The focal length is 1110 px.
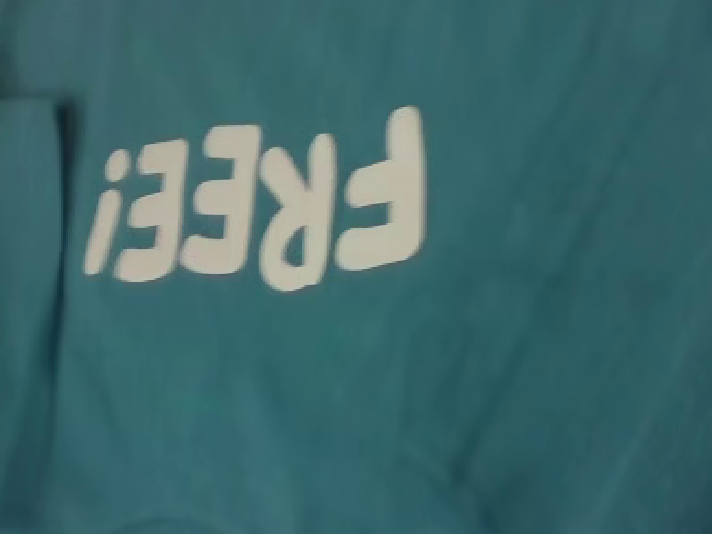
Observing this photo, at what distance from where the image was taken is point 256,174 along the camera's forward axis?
38.1 centimetres

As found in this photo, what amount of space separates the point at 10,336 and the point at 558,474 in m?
0.28

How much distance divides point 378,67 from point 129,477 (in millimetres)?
172

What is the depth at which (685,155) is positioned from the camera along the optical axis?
26.9 centimetres

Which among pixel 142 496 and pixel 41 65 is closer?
pixel 142 496

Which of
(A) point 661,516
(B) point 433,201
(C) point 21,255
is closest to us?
(A) point 661,516

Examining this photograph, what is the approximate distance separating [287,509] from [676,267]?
141 mm

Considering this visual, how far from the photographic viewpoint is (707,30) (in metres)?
0.27

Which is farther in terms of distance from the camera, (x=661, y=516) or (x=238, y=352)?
(x=238, y=352)

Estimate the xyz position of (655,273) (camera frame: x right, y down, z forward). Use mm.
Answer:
(71, 2, 269)

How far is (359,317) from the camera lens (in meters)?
0.33

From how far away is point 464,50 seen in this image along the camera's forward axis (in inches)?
12.75

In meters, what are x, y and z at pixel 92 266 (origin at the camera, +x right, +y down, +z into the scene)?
(-0.105, 0.000, 0.442)

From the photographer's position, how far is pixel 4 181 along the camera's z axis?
0.50 metres

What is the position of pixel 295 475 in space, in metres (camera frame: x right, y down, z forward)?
(-0.019, 0.064, 0.340)

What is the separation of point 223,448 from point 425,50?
0.471 ft

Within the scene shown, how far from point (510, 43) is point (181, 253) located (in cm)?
15.1

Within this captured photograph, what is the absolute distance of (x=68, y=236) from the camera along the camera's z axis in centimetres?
45.9

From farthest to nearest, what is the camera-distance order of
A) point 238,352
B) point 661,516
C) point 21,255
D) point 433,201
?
point 21,255 → point 238,352 → point 433,201 → point 661,516

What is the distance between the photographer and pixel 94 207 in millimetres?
450

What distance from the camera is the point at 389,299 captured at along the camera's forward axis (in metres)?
0.33

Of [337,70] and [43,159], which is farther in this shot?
[43,159]

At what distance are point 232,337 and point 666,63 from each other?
0.554 feet
